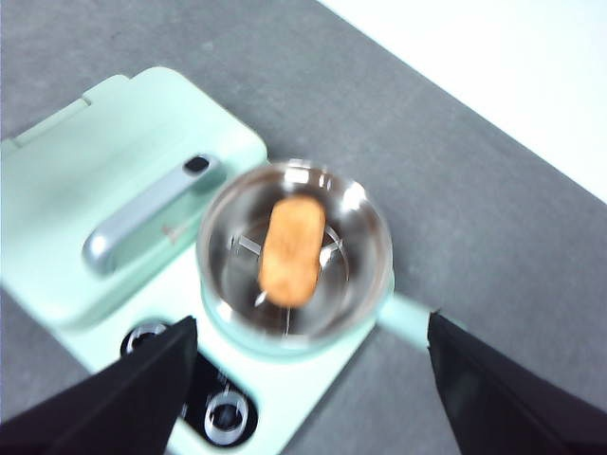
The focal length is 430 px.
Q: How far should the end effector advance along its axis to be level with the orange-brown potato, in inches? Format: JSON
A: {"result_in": 7.6}
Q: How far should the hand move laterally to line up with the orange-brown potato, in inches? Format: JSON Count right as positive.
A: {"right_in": -0.7}
